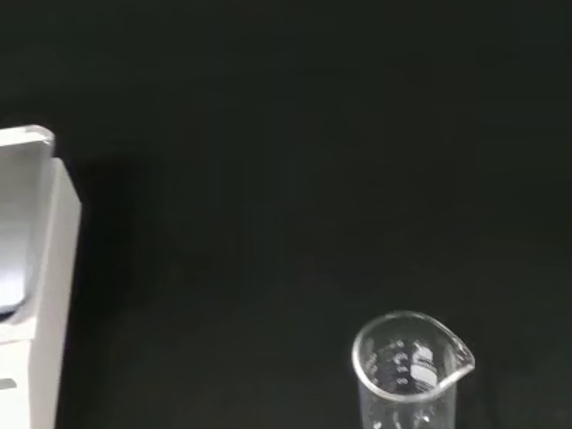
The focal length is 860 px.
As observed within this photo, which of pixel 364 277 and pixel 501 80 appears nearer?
pixel 364 277

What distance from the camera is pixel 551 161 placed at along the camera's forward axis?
613mm

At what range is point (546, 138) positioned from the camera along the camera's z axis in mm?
629

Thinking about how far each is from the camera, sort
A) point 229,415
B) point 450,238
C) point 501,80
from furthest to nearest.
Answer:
1. point 501,80
2. point 450,238
3. point 229,415

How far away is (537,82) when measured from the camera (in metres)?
0.673

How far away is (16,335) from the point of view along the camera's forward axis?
48.8 cm

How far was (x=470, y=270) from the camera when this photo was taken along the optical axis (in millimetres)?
554

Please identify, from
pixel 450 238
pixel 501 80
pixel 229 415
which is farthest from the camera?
pixel 501 80

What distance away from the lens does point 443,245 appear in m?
0.570

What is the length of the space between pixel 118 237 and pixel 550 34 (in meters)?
0.392

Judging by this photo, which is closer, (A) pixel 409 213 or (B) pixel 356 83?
(A) pixel 409 213

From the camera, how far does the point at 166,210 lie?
0.620 m

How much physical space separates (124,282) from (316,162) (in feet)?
0.545

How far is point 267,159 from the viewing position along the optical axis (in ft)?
2.116

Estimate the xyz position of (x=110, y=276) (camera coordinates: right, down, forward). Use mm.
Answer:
(-118, 42, 584)

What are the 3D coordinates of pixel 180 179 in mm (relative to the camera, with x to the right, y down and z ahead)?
(-79, -26, 641)

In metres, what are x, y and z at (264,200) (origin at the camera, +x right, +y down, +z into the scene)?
(-0.015, -0.010, 0.617)

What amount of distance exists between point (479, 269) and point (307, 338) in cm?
12.1

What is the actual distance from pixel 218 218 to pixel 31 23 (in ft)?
1.077

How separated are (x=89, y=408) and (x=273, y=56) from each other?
34.6cm

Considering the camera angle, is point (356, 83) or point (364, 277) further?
point (356, 83)

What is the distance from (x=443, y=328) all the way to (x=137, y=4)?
500 mm

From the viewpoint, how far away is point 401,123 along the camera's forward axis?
65.7cm
